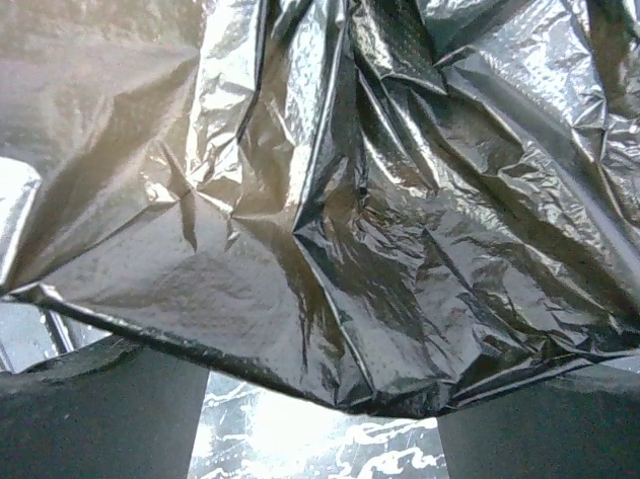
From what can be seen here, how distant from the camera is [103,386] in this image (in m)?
0.07

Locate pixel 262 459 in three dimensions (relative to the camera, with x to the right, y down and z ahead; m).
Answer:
(-0.055, 0.209, 0.371)

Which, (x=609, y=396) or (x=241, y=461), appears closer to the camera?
(x=609, y=396)

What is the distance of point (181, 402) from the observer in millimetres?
108

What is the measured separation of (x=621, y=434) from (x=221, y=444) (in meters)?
0.38

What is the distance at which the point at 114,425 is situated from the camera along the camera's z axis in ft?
0.24

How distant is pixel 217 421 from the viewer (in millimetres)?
364

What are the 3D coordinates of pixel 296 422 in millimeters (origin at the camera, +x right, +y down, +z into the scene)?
(-22, 173, 371)

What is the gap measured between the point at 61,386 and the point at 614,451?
81mm

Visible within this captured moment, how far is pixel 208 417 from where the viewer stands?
363 millimetres

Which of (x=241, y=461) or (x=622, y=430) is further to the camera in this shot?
(x=241, y=461)

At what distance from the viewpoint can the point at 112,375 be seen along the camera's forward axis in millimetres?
74

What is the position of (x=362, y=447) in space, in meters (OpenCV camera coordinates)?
(0.041, 0.202, 0.380)

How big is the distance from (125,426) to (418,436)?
1.212 ft

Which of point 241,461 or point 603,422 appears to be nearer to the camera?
point 603,422

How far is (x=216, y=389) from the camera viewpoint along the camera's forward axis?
36.1 centimetres

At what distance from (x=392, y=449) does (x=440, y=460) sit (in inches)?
2.07

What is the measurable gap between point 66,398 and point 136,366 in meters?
0.03

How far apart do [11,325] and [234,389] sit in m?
0.20

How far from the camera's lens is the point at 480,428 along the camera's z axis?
89mm

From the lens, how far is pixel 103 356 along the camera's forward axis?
0.08 metres
